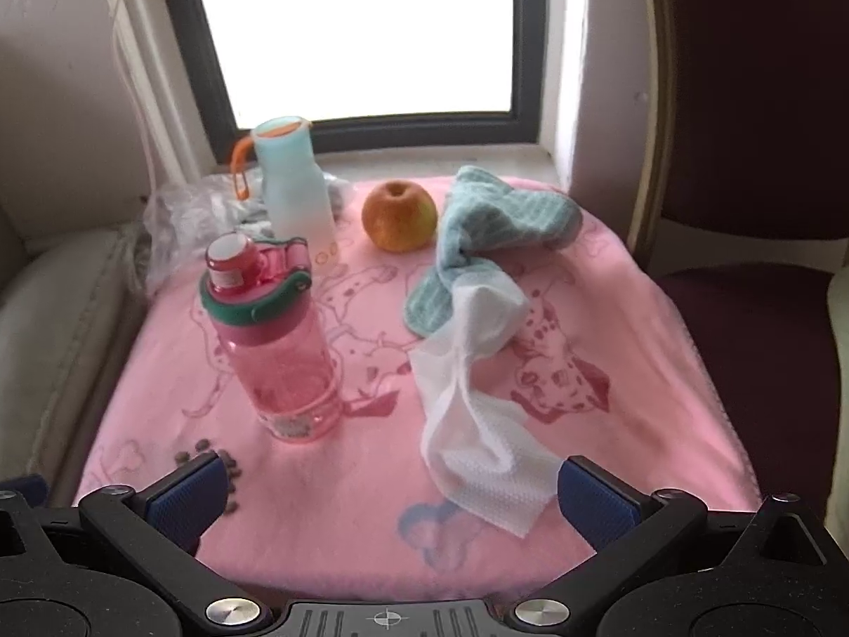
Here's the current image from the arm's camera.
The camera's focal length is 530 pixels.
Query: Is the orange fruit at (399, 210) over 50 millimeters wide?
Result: yep
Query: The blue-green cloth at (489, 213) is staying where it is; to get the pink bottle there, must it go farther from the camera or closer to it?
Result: farther
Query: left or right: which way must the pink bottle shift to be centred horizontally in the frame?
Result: right
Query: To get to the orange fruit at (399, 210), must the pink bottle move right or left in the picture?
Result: right
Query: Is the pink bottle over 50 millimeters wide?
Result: yep
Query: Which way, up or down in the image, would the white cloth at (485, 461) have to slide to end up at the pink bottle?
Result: up
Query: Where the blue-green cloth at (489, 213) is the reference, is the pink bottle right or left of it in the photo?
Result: left
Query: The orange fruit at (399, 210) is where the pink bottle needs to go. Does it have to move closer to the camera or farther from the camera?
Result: farther
